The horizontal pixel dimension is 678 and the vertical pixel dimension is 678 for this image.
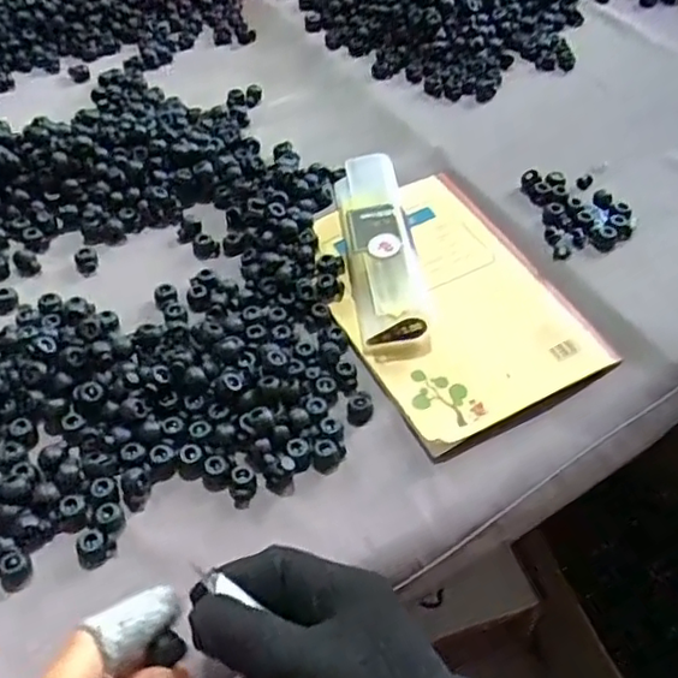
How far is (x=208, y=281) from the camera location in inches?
19.68

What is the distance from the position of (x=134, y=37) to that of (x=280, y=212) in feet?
1.077

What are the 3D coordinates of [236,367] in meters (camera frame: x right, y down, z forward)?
(-0.063, 0.017, 0.443)

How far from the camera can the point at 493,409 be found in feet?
1.412

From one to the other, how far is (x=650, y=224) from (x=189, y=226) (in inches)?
14.01

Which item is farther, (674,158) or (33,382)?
(674,158)

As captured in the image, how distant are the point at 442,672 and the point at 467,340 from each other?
8.94 inches

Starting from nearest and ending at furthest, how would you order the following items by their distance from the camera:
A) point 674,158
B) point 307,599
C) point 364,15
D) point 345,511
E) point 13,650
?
point 307,599 < point 13,650 < point 345,511 < point 674,158 < point 364,15

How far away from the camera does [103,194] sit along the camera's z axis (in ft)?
1.799

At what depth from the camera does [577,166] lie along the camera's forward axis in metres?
0.584

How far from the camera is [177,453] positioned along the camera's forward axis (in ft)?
1.332

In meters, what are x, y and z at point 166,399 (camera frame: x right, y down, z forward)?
(-0.103, 0.036, 0.429)

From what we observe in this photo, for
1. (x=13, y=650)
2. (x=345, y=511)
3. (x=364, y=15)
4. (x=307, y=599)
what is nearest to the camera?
(x=307, y=599)

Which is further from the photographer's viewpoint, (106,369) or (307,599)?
(106,369)

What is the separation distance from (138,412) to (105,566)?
3.43 inches

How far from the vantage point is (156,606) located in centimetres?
28.9

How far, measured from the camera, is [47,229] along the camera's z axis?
1.752 feet

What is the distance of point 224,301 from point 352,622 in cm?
25.4

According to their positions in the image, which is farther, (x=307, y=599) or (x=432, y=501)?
(x=432, y=501)

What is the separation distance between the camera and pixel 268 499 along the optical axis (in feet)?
1.307

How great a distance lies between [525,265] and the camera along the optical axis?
50.9 cm

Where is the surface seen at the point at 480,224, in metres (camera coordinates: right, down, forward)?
(0.105, -0.085, 0.535)

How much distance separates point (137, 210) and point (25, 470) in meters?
0.229
